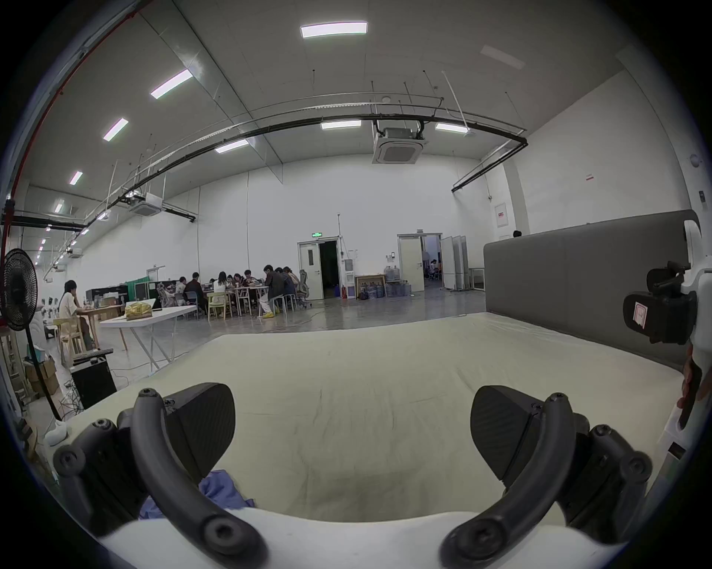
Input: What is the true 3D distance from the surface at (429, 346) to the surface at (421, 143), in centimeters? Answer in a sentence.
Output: Measured point to point, the surface at (429, 346) and the surface at (421, 143) are 416.0 cm apart.
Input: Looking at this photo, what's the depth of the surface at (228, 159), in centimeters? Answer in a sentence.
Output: The camera sees the surface at (228, 159) at a depth of 575.4 cm.
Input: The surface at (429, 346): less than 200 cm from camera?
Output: yep
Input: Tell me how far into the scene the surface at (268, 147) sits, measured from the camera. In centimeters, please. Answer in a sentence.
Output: The distance between the lens and the surface at (268, 147) is 552.7 cm.
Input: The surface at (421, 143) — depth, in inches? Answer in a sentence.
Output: Along the camera's viewing axis, the surface at (421, 143) is 137.1 in out.
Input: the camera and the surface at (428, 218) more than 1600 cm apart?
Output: nope
